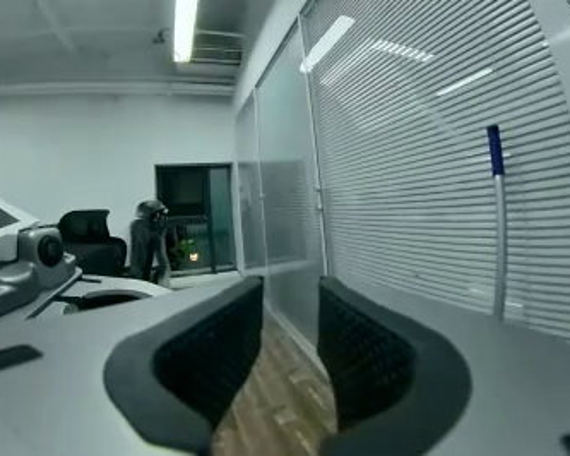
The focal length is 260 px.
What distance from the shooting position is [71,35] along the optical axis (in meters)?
2.19

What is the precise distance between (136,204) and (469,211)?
391.2cm

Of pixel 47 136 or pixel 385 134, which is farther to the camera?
pixel 47 136

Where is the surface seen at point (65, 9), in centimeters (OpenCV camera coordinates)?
(-271.1, -236.8, 175.6)

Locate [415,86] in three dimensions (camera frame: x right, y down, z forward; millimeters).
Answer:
(464, -467, 743)

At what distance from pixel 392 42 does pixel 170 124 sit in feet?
11.79

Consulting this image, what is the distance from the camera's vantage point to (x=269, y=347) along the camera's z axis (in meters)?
2.26

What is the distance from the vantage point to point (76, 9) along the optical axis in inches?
71.53

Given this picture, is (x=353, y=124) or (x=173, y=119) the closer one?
(x=353, y=124)

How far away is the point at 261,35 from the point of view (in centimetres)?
207.9

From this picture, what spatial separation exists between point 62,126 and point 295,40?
3.65 metres

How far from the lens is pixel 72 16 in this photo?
1.90 metres

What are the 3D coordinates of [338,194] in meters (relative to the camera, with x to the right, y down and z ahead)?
(0.283, -0.171, 1.356)

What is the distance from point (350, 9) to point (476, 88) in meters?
0.80

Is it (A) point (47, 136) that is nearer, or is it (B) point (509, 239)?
(B) point (509, 239)

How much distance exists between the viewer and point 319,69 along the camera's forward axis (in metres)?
1.29

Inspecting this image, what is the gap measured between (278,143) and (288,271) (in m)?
1.09

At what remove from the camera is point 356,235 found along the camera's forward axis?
4.128ft

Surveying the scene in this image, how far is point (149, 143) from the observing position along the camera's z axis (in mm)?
3424

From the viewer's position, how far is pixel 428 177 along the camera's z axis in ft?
2.62

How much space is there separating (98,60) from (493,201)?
182.68 inches

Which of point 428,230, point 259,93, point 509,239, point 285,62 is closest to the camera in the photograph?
point 509,239

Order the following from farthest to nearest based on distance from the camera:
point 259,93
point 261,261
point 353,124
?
point 261,261
point 259,93
point 353,124
